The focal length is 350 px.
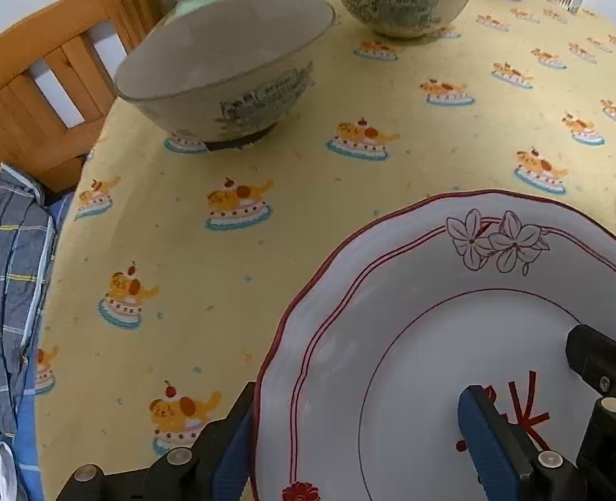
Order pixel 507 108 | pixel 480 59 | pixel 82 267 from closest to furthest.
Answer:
pixel 82 267 → pixel 507 108 → pixel 480 59

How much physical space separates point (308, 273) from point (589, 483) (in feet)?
0.46

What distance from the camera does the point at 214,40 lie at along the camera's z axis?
0.20m

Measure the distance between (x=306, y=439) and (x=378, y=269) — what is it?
59 mm

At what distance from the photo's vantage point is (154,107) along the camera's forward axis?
5.64 inches

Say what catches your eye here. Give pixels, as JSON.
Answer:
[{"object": "wooden chair", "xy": [22, 90]}]

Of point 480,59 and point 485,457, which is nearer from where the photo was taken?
point 485,457

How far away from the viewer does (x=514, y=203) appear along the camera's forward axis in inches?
4.45

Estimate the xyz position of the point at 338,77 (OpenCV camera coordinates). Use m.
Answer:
(0.018, -0.130, 0.236)

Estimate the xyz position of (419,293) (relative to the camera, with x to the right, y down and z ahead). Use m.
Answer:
(0.039, 0.015, 0.116)

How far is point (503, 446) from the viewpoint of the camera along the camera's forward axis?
0.216ft

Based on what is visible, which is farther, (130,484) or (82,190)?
(82,190)

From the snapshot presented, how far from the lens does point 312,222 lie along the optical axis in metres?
0.18

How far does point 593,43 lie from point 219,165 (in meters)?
0.47

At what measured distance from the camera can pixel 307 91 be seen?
0.756ft

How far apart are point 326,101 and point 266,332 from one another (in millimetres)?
158

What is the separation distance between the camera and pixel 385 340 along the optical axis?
0.11m

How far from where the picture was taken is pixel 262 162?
0.660ft
